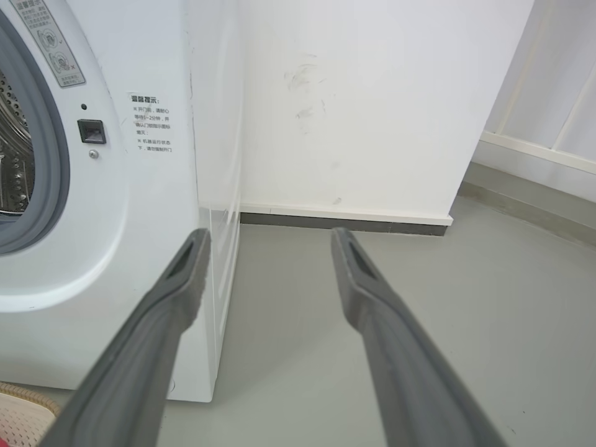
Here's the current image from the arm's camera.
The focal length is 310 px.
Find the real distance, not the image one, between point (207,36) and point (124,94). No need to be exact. Roughly 11 cm in a straight line.
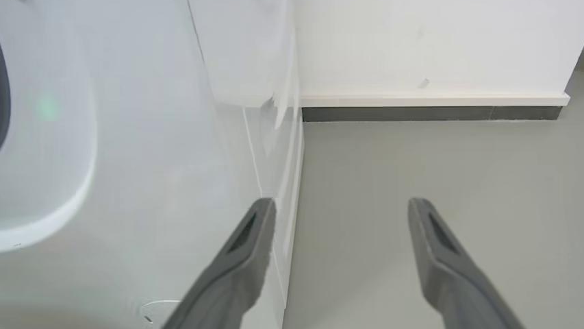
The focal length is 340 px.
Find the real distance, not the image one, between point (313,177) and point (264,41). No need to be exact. Roughly 41 cm in a straight line.
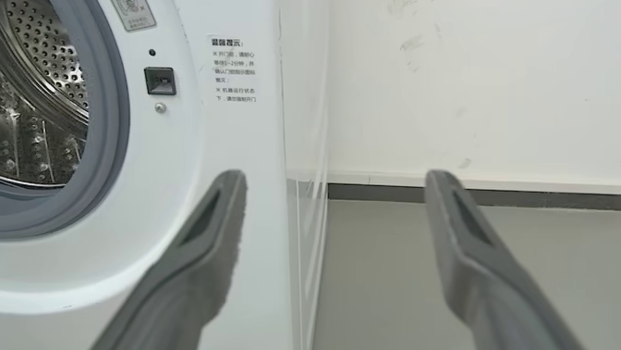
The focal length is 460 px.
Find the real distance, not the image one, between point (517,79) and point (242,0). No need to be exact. Roughly 76 cm in a straight line.
